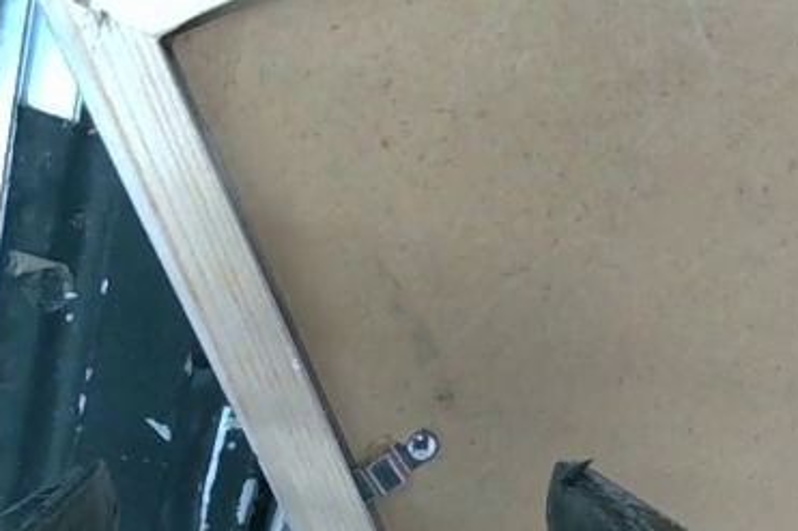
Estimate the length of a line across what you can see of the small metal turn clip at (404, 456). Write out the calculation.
Real span ≈ 1.9 cm
Endpoints: (359, 487), (436, 436)
Span in pixels = √((436 − 359)² + (487 − 436)²) = 92 px
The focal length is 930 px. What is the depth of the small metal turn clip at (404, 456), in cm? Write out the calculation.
Distance = focal length × real span / span in pixels = 930 × 1.9 / 92 = 19.2 cm
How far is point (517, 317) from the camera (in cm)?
18.4
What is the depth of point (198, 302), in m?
0.17
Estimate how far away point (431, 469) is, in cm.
19.4
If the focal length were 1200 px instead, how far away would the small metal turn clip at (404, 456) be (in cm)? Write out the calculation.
Distance = focal length × real span / span in pixels = 1200 × 1.9 / 92 = 24.8 cm
